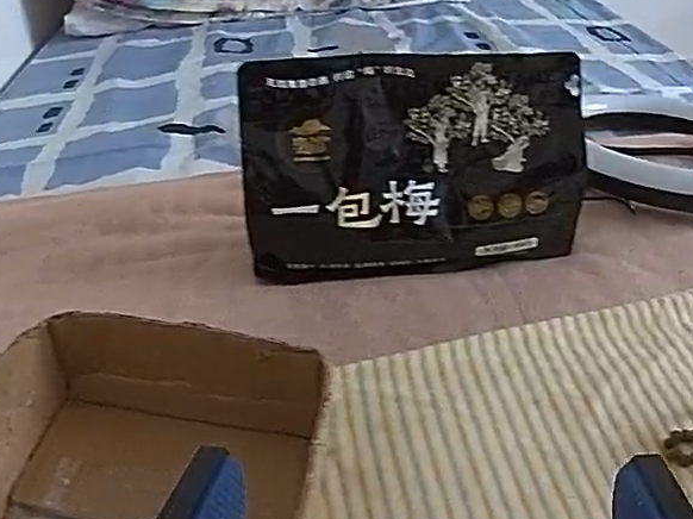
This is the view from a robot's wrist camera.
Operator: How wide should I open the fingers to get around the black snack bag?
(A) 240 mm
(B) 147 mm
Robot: B
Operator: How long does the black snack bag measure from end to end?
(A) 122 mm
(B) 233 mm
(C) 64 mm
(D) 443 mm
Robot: B
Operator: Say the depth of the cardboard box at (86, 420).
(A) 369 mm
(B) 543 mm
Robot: A
